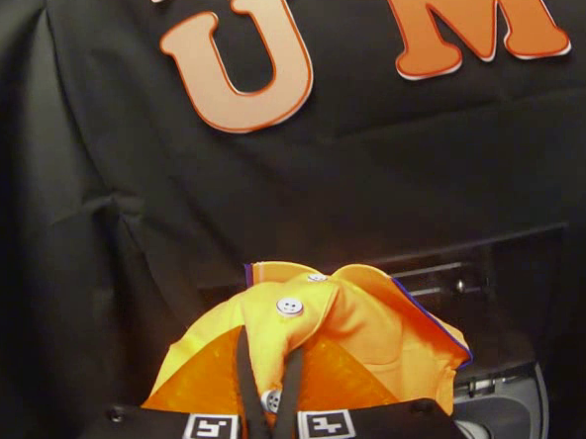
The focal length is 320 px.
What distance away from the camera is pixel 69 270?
608 mm

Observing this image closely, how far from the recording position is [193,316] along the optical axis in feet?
2.639

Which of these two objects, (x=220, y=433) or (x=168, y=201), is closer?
(x=220, y=433)

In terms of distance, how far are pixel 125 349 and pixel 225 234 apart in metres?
0.429

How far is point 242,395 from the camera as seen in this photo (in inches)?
3.32

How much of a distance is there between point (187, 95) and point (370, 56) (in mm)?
396

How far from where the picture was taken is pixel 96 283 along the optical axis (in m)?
0.657

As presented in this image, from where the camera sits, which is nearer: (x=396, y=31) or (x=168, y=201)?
(x=396, y=31)

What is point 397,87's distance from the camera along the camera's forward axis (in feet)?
1.620

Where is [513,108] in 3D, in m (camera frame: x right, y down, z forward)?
(0.390, -0.209, 0.438)

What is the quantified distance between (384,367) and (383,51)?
1.785ft

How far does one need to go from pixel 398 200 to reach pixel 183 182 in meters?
0.473

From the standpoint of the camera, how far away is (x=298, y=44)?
51.2 cm

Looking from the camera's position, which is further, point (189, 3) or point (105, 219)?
point (105, 219)

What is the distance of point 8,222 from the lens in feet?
1.610

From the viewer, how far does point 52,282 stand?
0.565m

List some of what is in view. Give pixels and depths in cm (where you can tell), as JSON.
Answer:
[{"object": "yellow-orange buttoned garment", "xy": [359, 321], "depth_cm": 13.9}, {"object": "white button", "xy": [289, 307], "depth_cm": 13.4}, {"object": "washing machine", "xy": [503, 420]}]

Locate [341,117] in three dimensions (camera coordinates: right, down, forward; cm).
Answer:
(9.0, -20.7, 54.7)
